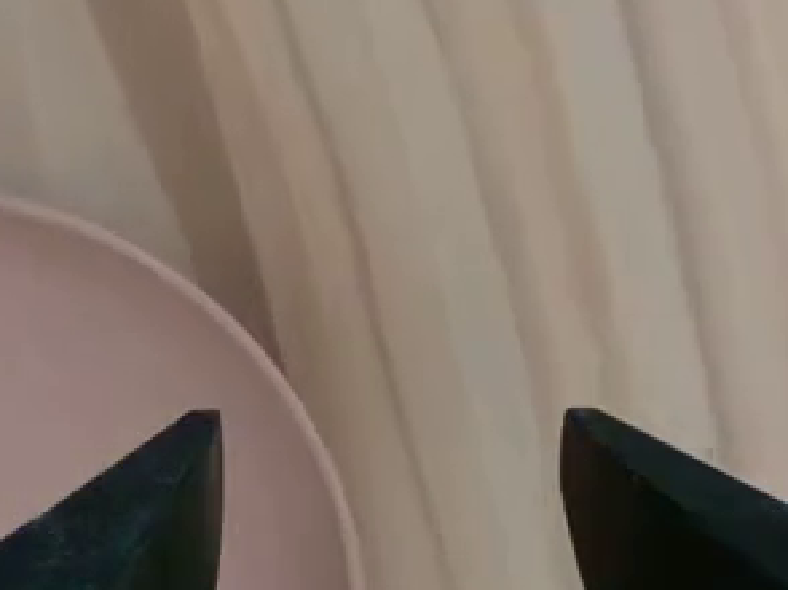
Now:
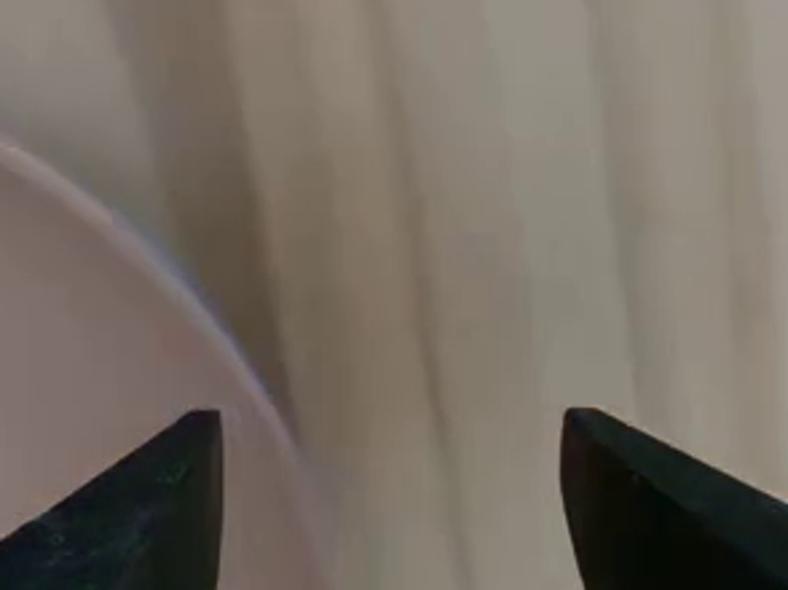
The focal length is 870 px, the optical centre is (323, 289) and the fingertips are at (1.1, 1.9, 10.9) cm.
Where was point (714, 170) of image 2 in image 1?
[559, 213]
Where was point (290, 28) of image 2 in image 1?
[264, 139]
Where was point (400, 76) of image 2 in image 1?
[342, 168]
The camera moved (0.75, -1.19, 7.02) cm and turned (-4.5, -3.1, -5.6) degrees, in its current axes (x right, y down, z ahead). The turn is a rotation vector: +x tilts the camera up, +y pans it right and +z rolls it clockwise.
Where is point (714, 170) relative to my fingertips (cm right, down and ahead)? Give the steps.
In image 1: (559, 213)
Lens distortion: small
Corrected for the turn = (559, 213) rotated by (4.5, 3.1, 5.6) degrees = (623, 168)
Disparity in x = 623 − 714 = -91 px
Pixels from centre = 623 − 323 = 300 px
Depth = (focal length × move right − pixels from centre × move ahead) / disparity = (870 × 0.75 − 300 × 7.02) / (-91) = (652.5 − 2106) / (-91) = -1453.5 / (-91) = 16.0 cm
Right of the camera = (x − centre x) × depth / focal length = (714 − 323) × 16.0 / 870 = 7.2 cm
Down from the camera = (y − centre y) × depth / focal length = (170 − 289) × 16.0 / 870 = -2.2 cm
From the fingertips = (right, down, depth) − fingertips = (7.2, -2.2, 16.0) − (1.1, 1.9, 10.9) = (6.1, -4.1, 5.1) cm
If I closed now, would that point be between the fingertips? no
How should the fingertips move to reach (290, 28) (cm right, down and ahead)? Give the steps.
In image 1: (264, 139)
Lens distortion: small
Corrected for the turn = (264, 139) rotated by (4.5, 3.1, 5.6) degrees = (329, 65)
Disparity in x = 329 − 290 = 39 px
Pixels from centre = 329 − 323 = 6 px
Depth = (focal length × move right − pixels from centre × move ahead) / disparity = (870 × 0.75 − 6 × 7.02) / 39 = (652.5 − 42.12) / 39 = 610.38 / 39 = 15.7 cm
Right of the camera = (x − centre x) × depth / focal length = (290 − 323) × 15.7 / 870 = -0.6 cm
Down from the camera = (y − centre y) × depth / focal length = (28 − 289) × 15.7 / 870 = -4.7 cm
From the fingertips = (right, down, depth) − fingertips = (-0.6, -4.7, 15.7) − (1.1, 1.9, 10.9) = (-1.7, -6.6, 4.8) cm
If I closed now, would that point be between the fingertips? no
